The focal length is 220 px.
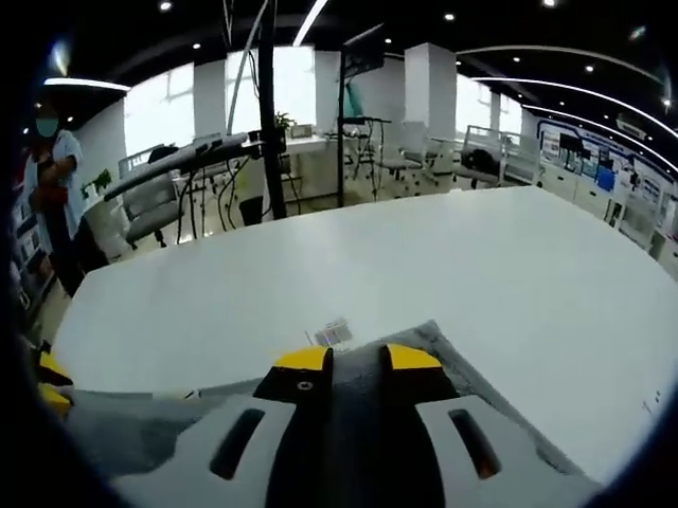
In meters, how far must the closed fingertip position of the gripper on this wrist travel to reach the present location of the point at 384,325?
0.02

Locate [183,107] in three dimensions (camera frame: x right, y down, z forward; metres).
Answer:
(-3.026, -2.521, 2.610)

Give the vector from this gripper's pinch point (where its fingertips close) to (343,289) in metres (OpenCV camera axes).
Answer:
(-0.017, -0.021, 0.051)

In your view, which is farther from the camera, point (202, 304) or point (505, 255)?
point (505, 255)

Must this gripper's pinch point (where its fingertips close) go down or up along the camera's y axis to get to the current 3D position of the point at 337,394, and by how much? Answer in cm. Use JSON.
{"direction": "down", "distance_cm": 2.4}

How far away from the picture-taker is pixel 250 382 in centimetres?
10.4

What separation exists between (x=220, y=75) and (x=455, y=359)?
189.63 inches

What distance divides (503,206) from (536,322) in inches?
11.77

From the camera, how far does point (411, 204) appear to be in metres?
0.34

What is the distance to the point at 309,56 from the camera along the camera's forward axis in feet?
10.48

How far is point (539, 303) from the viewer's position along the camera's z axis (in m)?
0.14

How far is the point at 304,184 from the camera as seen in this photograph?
2749 mm

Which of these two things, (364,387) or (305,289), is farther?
(305,289)

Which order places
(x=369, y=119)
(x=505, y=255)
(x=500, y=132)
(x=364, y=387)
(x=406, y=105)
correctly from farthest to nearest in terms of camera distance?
(x=406, y=105) > (x=500, y=132) > (x=369, y=119) > (x=505, y=255) > (x=364, y=387)

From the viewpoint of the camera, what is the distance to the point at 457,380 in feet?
0.33

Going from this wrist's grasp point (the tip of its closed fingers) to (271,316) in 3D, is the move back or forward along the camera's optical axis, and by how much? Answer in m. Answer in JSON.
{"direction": "forward", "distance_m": 0.024}

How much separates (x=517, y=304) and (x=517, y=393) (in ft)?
0.28

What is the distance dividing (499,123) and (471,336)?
6596 mm

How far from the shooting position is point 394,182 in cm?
318.4

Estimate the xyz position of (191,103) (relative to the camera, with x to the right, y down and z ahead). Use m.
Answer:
(-2.887, -2.593, 2.648)

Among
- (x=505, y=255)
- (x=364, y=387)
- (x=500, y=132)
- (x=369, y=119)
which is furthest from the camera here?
(x=500, y=132)

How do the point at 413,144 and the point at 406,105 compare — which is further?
the point at 406,105

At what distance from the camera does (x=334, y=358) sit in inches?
4.81

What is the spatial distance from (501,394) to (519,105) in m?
7.43

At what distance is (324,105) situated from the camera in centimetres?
379.7

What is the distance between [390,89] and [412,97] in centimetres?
76.8

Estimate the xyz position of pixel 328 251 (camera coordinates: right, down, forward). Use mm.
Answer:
(-22, 5, 228)
